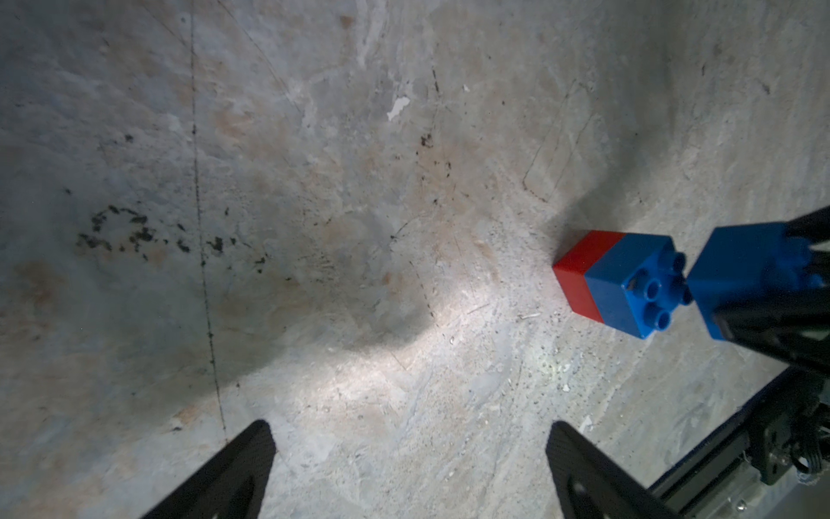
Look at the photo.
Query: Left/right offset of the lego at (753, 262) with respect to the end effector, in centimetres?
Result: 12.5 cm right
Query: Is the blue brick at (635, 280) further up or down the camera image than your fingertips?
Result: up
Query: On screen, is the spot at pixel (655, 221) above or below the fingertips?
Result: above
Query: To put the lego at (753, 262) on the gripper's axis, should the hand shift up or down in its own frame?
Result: up
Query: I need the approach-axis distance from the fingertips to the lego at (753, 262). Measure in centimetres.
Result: approx. 3.2 cm
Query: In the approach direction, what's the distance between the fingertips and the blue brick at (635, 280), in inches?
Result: approx. 1.7 in
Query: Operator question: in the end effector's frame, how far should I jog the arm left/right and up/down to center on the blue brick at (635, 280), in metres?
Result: 0.095 m right, then 0.028 m up
